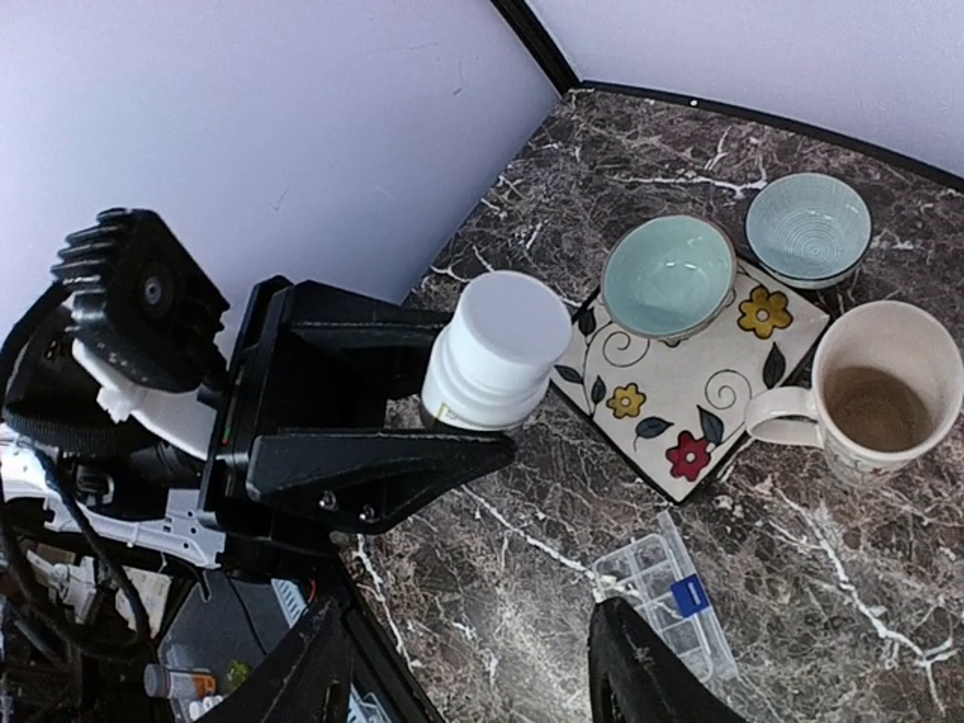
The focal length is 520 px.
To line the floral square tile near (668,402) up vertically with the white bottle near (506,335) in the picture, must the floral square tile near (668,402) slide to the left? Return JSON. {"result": "yes"}
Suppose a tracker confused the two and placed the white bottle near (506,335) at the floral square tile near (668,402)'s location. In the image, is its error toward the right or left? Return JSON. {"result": "right"}
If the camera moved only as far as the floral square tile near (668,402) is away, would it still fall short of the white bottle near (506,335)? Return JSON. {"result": "no"}
